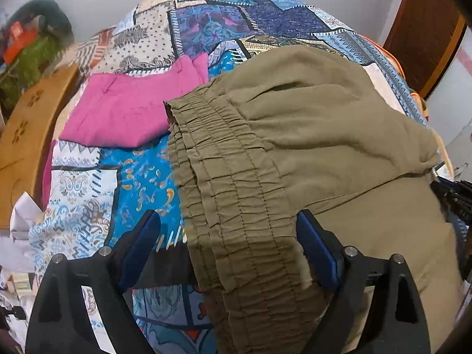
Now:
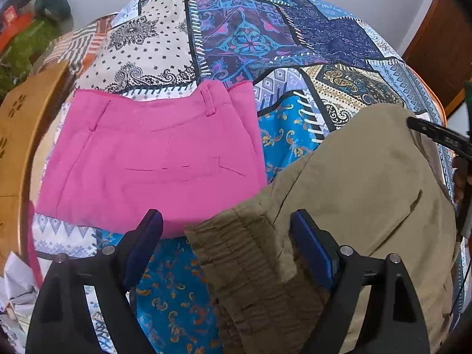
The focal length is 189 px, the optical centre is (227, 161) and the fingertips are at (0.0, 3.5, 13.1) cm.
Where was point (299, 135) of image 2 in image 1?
[228, 68]
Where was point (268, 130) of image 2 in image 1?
[214, 73]
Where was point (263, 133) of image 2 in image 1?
[211, 76]
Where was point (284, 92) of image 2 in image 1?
[223, 52]
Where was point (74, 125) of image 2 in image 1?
[92, 91]
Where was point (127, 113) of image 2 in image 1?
[128, 83]
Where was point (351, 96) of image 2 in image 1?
[269, 44]
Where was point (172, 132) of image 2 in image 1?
[157, 87]
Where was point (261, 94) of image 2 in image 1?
[212, 58]
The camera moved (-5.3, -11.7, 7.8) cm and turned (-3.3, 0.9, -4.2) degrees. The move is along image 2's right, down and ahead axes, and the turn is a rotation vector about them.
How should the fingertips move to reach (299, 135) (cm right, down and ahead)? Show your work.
Same point in image 1: (228, 68)
Lens distortion: too large to triangulate
Estimated depth ≈ 15.2 cm
Right of the camera ≈ 6.1 cm
Down from the camera ≈ -2.2 cm
From the fingertips = (right, down, depth) − fingertips = (6.1, -2.2, 15.2) − (0.0, 3.5, 13.1) = (6.1, -5.7, 2.1) cm
Would closing now pinch that exact spot? no
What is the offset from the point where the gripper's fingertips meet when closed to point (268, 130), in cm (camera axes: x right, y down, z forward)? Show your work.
Same point in image 1: (214, 73)
Lens distortion: too large to triangulate
Estimated depth ≈ 17.3 cm
Right of the camera ≈ 3.9 cm
Down from the camera ≈ -2.9 cm
From the fingertips = (right, down, depth) − fingertips = (3.9, -2.9, 17.3) − (0.0, 3.5, 13.1) = (3.9, -6.4, 4.2) cm
Would closing now pinch that exact spot? no
